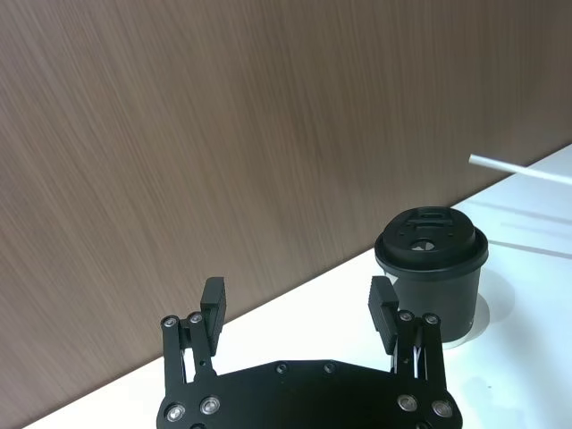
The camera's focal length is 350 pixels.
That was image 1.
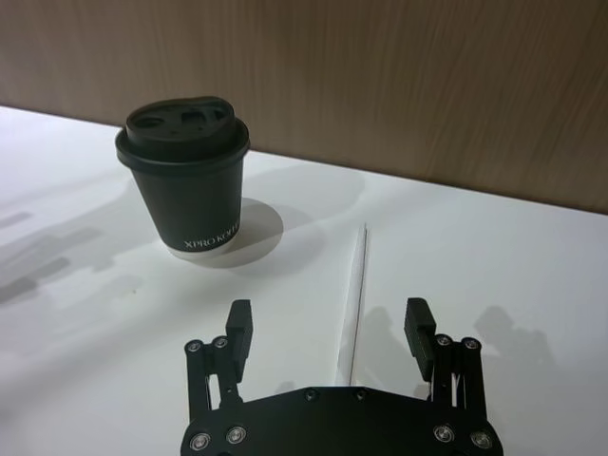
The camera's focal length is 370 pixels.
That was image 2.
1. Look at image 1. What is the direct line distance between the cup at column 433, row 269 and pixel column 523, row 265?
Between the cup at column 433, row 269 and pixel column 523, row 265, the distance is 7.5 inches.
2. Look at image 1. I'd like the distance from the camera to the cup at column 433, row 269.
By my estimate, the cup at column 433, row 269 is 10.3 inches from the camera.
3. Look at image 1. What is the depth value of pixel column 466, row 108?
The camera depth at pixel column 466, row 108 is 19.2 inches.
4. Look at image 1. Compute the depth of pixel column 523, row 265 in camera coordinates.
Pixel column 523, row 265 has a depth from the camera of 14.9 inches.
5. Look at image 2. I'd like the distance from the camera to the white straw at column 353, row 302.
The white straw at column 353, row 302 has a depth from the camera of 10.9 inches.
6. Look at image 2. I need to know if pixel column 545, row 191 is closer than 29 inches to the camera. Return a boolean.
true
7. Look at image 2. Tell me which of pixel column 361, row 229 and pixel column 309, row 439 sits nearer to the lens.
From the camera's viewpoint, the closer of pixel column 361, row 229 and pixel column 309, row 439 is pixel column 309, row 439.
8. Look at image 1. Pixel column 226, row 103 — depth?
The camera is separated from pixel column 226, row 103 by 13.7 inches.
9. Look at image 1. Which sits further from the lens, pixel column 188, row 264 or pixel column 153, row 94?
In terms of distance to the camera, between pixel column 153, row 94 and pixel column 188, row 264 the larger belongs to pixel column 188, row 264.
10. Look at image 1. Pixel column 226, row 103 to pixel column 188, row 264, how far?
A string stretched from pixel column 226, row 103 to pixel column 188, row 264 would measure 6.8 inches.
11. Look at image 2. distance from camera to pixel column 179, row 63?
Pixel column 179, row 63 appears at a camera distance of 15.8 inches.
